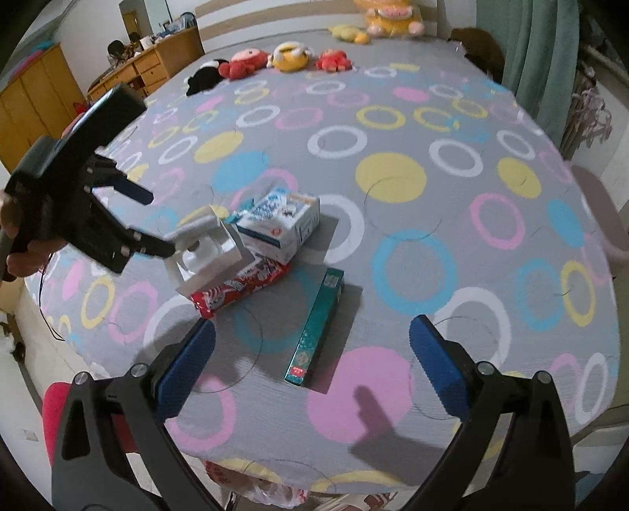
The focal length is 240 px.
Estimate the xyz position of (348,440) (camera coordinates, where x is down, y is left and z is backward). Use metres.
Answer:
(0.175, -0.031, -0.175)

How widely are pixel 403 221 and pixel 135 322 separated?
38.8cm

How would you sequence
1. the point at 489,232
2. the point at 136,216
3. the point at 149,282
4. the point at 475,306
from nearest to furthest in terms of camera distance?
the point at 475,306 < the point at 489,232 < the point at 149,282 < the point at 136,216

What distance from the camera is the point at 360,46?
808mm

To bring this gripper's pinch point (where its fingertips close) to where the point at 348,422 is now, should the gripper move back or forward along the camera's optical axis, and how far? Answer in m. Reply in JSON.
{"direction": "forward", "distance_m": 0.054}

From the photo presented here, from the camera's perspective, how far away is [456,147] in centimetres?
35.6

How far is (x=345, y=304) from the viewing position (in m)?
0.25

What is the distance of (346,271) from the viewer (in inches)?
10.51

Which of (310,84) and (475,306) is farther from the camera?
(310,84)

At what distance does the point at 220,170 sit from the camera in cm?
39.4

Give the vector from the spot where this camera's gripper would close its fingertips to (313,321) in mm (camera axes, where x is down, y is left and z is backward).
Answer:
(25, 2, -79)

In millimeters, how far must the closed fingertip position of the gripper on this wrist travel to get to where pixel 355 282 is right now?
136

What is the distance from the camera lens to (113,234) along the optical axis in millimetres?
123

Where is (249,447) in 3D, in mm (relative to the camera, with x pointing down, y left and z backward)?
(197, 66, -178)

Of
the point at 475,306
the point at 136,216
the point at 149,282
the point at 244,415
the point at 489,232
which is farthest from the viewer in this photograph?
the point at 136,216

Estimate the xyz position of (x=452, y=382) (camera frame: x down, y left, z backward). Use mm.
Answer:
(47, -50, -69)

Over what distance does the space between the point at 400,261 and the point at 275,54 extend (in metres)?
0.77

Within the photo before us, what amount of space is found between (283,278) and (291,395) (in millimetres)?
129

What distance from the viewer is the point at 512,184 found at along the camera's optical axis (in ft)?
0.97

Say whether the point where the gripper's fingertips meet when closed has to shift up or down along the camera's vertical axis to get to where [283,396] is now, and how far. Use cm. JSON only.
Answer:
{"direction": "down", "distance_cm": 10.3}

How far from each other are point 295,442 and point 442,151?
0.46m

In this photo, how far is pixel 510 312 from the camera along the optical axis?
8.15 inches

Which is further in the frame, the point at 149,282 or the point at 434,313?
the point at 149,282

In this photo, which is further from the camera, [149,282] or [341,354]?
[149,282]

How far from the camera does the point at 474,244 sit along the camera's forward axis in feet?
0.85

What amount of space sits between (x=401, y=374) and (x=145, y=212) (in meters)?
0.48

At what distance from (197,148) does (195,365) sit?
506 millimetres
